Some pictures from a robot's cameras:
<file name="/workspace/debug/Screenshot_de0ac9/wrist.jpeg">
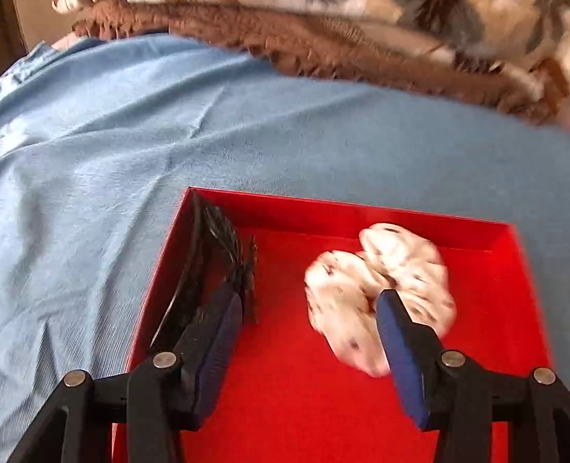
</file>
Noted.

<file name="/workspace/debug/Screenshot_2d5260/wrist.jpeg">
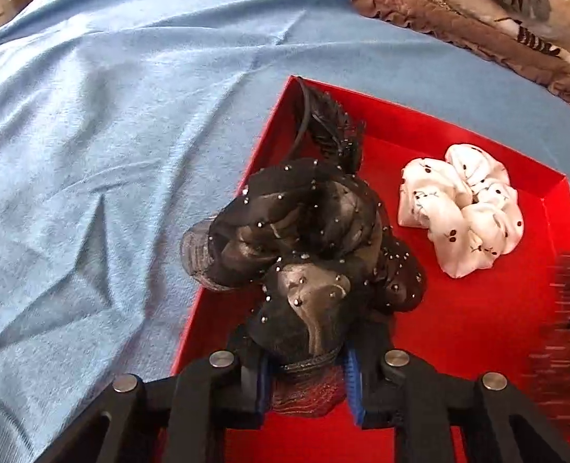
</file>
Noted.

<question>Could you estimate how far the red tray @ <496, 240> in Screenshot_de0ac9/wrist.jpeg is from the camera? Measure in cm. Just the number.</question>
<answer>20.9</answer>
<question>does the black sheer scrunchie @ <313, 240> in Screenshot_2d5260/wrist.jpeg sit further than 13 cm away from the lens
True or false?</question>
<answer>false</answer>
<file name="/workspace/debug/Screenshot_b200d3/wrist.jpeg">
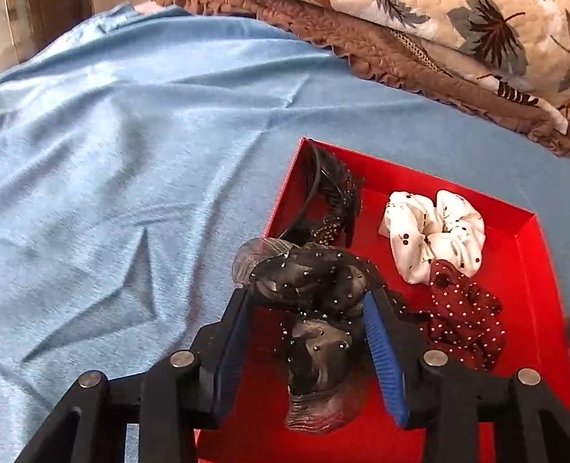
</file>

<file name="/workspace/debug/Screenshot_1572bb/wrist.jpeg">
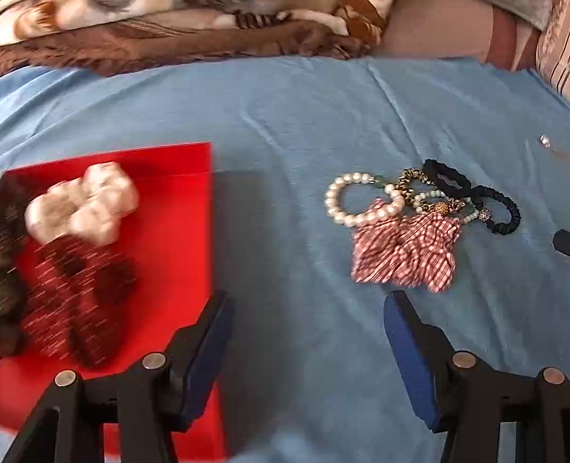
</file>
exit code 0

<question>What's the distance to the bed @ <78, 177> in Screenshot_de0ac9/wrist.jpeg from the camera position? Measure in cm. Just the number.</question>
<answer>24.9</answer>
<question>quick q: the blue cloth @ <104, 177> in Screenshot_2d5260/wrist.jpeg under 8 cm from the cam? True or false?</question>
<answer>false</answer>
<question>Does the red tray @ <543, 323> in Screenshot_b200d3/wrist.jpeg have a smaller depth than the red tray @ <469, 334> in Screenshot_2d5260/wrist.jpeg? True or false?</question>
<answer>false</answer>
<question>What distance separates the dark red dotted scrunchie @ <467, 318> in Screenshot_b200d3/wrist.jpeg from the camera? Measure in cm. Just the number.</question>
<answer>16.4</answer>
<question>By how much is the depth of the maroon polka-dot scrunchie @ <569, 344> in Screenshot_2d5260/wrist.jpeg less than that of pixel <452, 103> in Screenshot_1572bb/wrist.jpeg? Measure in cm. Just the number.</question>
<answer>24.0</answer>
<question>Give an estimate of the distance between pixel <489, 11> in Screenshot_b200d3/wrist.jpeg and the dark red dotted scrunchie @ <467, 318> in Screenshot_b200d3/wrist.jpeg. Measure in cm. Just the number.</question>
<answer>41.5</answer>
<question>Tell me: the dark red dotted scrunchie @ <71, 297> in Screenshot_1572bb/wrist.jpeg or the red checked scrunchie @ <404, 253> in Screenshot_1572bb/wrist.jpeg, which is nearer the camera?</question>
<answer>dark red dotted scrunchie</answer>
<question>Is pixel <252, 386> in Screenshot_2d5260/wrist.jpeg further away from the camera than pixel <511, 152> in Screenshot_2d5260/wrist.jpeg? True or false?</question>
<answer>false</answer>
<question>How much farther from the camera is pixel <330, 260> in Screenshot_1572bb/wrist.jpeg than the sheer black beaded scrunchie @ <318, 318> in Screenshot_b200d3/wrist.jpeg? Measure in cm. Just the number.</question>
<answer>11.5</answer>
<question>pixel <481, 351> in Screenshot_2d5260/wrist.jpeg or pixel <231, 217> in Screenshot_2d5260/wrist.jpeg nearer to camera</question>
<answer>pixel <231, 217> in Screenshot_2d5260/wrist.jpeg</answer>
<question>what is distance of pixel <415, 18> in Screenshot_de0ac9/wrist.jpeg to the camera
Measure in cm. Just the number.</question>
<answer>28.6</answer>
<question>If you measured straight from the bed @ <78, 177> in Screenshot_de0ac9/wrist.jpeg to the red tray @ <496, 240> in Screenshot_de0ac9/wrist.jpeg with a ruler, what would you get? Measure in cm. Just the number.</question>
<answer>36.0</answer>
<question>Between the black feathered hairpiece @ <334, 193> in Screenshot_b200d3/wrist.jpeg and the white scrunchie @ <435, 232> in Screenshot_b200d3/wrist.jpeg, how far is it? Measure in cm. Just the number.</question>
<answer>8.4</answer>
